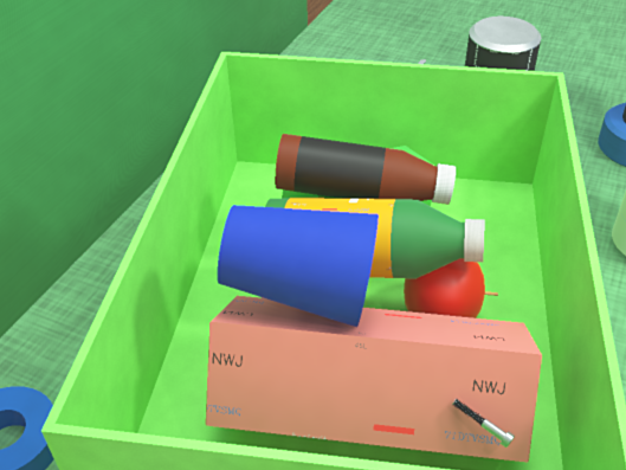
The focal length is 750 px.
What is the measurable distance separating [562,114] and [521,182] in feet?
0.411

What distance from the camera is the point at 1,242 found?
998mm

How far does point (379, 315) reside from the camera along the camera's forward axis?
20.00 inches

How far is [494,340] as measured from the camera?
46.6 centimetres

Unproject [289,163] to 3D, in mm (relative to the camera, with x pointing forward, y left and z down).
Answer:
(566, 18, -53)

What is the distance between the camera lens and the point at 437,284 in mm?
542

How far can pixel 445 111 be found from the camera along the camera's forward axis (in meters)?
0.681

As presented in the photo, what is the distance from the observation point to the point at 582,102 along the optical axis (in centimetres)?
83.1

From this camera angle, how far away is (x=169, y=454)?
15.10 inches

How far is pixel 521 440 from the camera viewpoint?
452 millimetres

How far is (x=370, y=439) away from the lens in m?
0.465

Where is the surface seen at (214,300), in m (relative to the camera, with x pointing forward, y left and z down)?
(0.613, 0.080, 0.053)

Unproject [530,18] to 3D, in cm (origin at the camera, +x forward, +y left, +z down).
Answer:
(98.2, -28.4, -28.2)
